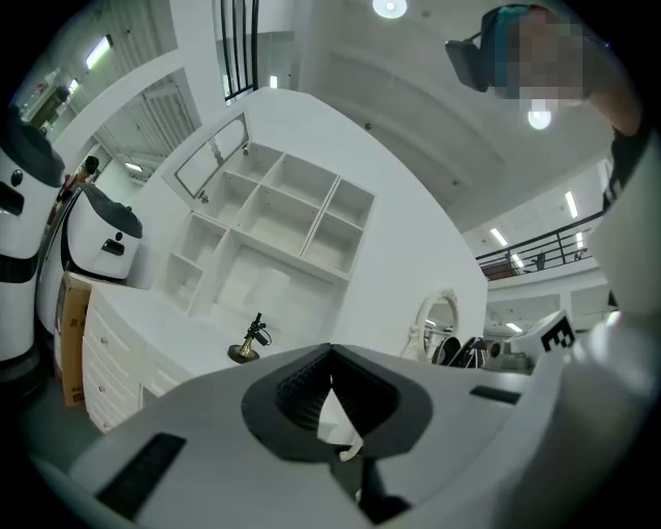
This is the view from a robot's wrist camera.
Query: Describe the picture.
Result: A fisheye view over a gripper shows white furniture with empty shelves and drawers, a small black and gold object on the counter, white machines on the left, and a person with a blurred face at the upper right.
Query: How much larger is the depth of the surface at [434, 284] than that of the surface at [286, 209]?
Result: Around 0.8 feet, I think.
Query: How much distance separates the camera from the surface at [445, 343]?
Result: Maybe 3.0 feet.
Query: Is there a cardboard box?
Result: Yes, there is a brown cardboard box beside the white drawers.
Query: Has the point at [248, 340] got more than 0.7 feet of space between it and the camera? Reply YES or NO.
Result: YES
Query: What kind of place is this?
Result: It is a large, bright indoor space with white walls and a high ceiling.
